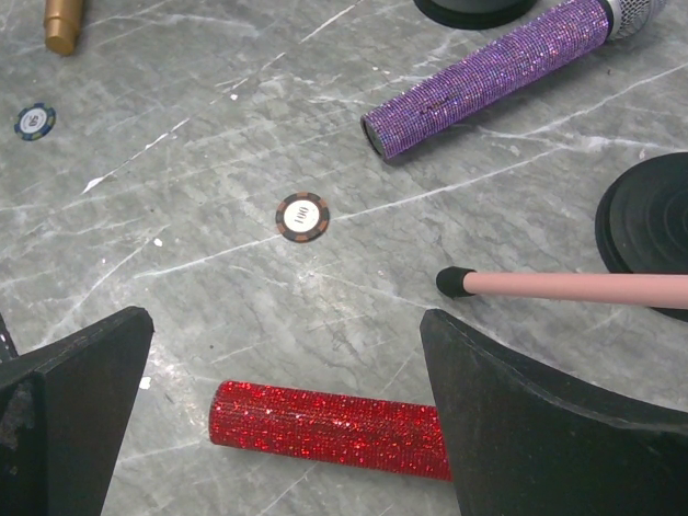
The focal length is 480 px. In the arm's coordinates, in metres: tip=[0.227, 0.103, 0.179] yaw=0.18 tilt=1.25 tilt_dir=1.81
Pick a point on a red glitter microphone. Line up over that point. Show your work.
Red glitter microphone: at (367, 433)
Where the gripper would land: (336, 387)
Offset right in the picture: about 0.020 m
Offset up in the picture: about -0.030 m
Picture right, in the arm's axes = (cos(yaw), sin(yaw)) = (cos(0.18), sin(0.18)) = (0.984, 0.179)
Picture up, in the arm's axes = (-sin(yaw), cos(yaw)) = (-0.179, 0.984)
Move = offset right * picture right + offset up * picture up = 0.020 * (0.984, 0.179) + (-0.030) * (-0.179, 0.984) = (0.025, -0.026) m
Goal = tip + move = (0.227, 0.103) + (0.025, -0.026) = (0.252, 0.077) m
Distance to move = sqrt(0.025^2 + (-0.026)^2) = 0.036 m
Lined up to begin with (within 0.02 m)? 0.036 >= 0.02, so no
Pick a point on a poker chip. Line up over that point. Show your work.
Poker chip: at (302, 214)
Where the gripper would land: (336, 387)
Offset right in the picture: about -0.022 m
Offset up in the picture: about 0.126 m
Picture right, in the arm's axes = (cos(yaw), sin(yaw)) = (cos(0.18), sin(0.18)) = (0.984, 0.179)
Picture up, in the arm's axes = (-sin(yaw), cos(yaw)) = (-0.179, 0.984)
Move = offset right * picture right + offset up * picture up = -0.022 * (0.984, 0.179) + 0.126 * (-0.179, 0.984) = (-0.044, 0.120) m
Goal = tip + move = (0.227, 0.103) + (-0.044, 0.120) = (0.183, 0.223) m
Distance to move = sqrt((-0.044)^2 + 0.120^2) = 0.128 m
Lined up to begin with (within 0.02 m)? 0.128 >= 0.02, so no
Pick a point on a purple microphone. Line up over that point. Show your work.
Purple microphone: at (422, 121)
Where the gripper would land: (336, 387)
Offset right in the picture: about 0.069 m
Offset up in the picture: about 0.177 m
Picture right, in the arm's axes = (cos(yaw), sin(yaw)) = (cos(0.18), sin(0.18)) = (0.984, 0.179)
Picture up, in the arm's axes = (-sin(yaw), cos(yaw)) = (-0.179, 0.984)
Move = offset right * picture right + offset up * picture up = 0.069 * (0.984, 0.179) + 0.177 * (-0.179, 0.984) = (0.036, 0.187) m
Goal = tip + move = (0.227, 0.103) + (0.036, 0.187) = (0.263, 0.290) m
Distance to move = sqrt(0.036^2 + 0.187^2) = 0.190 m
Lined up to begin with (within 0.02 m)? 0.190 >= 0.02, so no
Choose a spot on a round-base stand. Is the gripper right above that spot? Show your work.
Round-base stand: at (676, 208)
Where the gripper would land: (336, 387)
Offset right in the picture: about 0.220 m
Offset up in the picture: about 0.103 m
Picture right, in the arm's axes = (cos(yaw), sin(yaw)) = (cos(0.18), sin(0.18)) = (0.984, 0.179)
Picture up, in the arm's axes = (-sin(yaw), cos(yaw)) = (-0.179, 0.984)
Move = offset right * picture right + offset up * picture up = 0.220 * (0.984, 0.179) + 0.103 * (-0.179, 0.984) = (0.198, 0.141) m
Goal = tip + move = (0.227, 0.103) + (0.198, 0.141) = (0.425, 0.244) m
Distance to move = sqrt(0.198^2 + 0.141^2) = 0.243 m
Lined up (within 0.02 m)? 0.243 >= 0.02, so no
